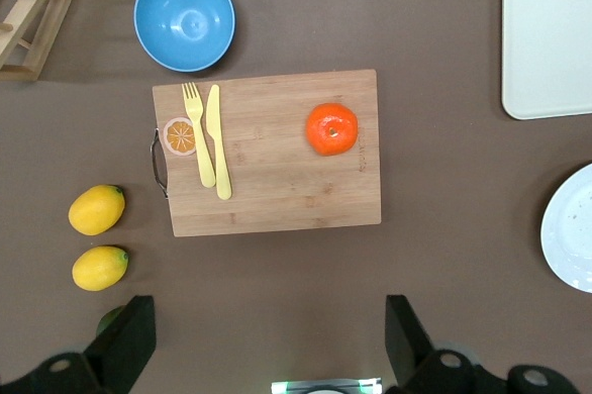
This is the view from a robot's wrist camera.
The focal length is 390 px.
### Up or down in my own frame, to aim at the orange near x=331, y=123?
Up

### Robot, is the cutting board near x=289, y=187 under 100 cm from your finger tips?
Yes

### Still short of the orange near x=331, y=123 after the jaws advance 50 cm straight ahead?
No

### To get my fingers lined up with the orange near x=331, y=123, which way and how far do I move sideways in centimeters?
Right: 5.8 cm

